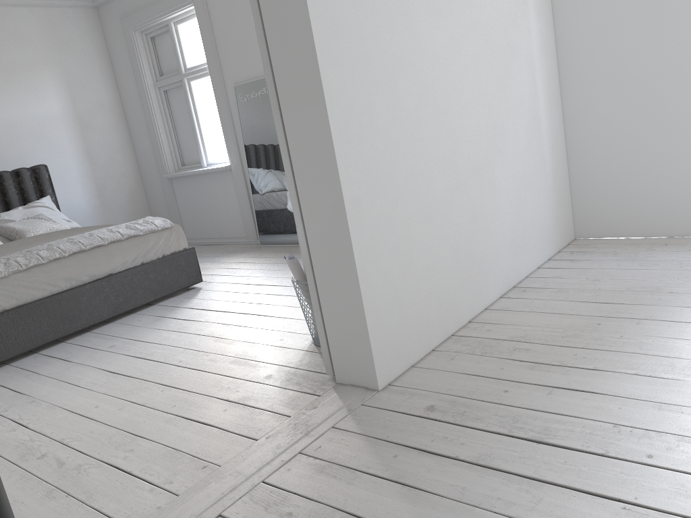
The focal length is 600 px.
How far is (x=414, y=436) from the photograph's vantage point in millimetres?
1995

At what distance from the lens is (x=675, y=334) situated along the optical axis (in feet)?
7.77

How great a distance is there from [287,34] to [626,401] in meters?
1.71

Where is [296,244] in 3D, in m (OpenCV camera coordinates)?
(-0.45, -0.12, 5.56)

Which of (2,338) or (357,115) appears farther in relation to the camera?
(2,338)

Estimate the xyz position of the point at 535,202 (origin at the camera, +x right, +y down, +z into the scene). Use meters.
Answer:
(1.12, -0.32, 3.53)

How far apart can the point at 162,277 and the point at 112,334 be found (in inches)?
26.7

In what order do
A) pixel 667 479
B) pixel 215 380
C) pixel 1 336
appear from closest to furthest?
pixel 667 479 → pixel 215 380 → pixel 1 336

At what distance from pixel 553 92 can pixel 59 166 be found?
16.6 ft

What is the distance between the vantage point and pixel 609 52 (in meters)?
3.58

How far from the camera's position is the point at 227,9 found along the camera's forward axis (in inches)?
214

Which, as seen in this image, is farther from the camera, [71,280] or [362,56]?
[71,280]

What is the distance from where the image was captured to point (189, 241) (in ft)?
22.4

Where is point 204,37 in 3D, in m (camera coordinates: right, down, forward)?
(-1.34, -2.09, 5.69)

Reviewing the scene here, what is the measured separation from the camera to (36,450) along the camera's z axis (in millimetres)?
2412

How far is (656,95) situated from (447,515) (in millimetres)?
2944

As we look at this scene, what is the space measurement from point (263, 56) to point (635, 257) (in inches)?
93.9

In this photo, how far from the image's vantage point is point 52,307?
3.80m

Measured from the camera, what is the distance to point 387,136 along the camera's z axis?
240cm

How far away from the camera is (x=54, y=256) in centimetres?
383

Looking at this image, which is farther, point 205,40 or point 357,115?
point 205,40

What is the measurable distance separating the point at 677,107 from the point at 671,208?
593mm

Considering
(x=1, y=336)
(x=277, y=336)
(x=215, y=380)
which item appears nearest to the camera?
(x=215, y=380)
